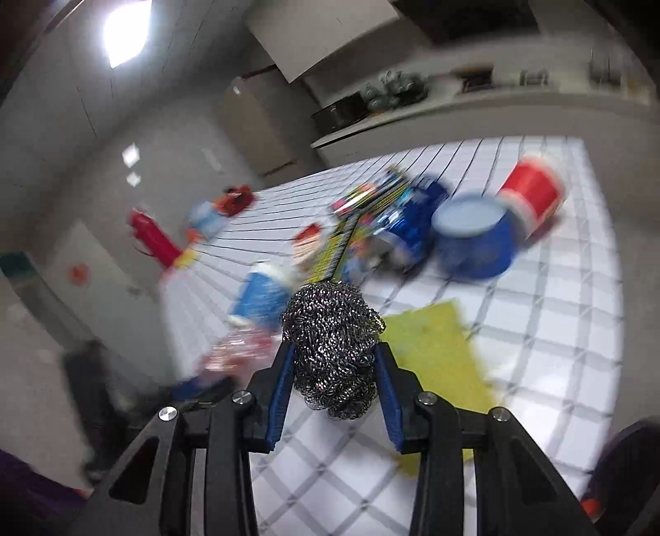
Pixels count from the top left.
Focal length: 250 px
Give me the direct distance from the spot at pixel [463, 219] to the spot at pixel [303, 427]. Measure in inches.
~8.8 inches.

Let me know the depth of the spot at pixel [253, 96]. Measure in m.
~1.740 metres.

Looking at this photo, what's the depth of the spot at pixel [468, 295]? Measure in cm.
~20.1 centimetres.

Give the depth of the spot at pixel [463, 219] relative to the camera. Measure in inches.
~7.7 inches.

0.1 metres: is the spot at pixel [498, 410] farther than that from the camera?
No.

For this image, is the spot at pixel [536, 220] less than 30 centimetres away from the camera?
Yes.

